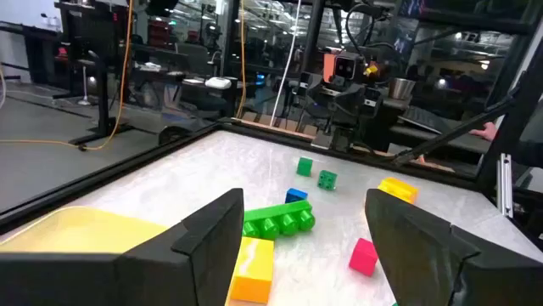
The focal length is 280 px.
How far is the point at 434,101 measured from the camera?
309.8 cm

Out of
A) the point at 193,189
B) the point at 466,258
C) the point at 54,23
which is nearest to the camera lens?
the point at 466,258

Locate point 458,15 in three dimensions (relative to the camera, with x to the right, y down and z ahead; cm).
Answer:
(190.2, -143.8, 279.7)

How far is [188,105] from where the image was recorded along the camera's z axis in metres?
3.480

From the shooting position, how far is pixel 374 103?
544 mm

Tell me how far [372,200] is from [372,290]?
0.286m

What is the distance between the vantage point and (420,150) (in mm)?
735

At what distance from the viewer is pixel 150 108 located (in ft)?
11.869

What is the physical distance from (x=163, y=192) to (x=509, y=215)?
72.5 centimetres

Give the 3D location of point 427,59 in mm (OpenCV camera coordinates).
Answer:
(1681, -1048, 2988)

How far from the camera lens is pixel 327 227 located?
1.454ft

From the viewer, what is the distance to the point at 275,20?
291.9cm

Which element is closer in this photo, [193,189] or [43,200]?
[43,200]

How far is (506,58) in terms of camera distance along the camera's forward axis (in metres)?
2.832

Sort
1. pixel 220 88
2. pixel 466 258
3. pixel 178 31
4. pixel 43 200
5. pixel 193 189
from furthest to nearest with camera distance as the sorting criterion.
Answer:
1. pixel 178 31
2. pixel 220 88
3. pixel 193 189
4. pixel 43 200
5. pixel 466 258

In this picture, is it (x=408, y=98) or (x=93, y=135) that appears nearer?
(x=408, y=98)

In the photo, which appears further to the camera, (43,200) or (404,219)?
(43,200)

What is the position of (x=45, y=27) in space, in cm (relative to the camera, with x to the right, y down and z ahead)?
(-307.6, -171.9, 365.9)

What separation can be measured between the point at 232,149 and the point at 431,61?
309.5 centimetres

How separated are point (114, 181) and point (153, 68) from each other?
234.8 cm

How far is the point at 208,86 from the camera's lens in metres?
2.271

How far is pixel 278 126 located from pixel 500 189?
0.693 meters

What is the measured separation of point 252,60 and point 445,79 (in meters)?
2.147
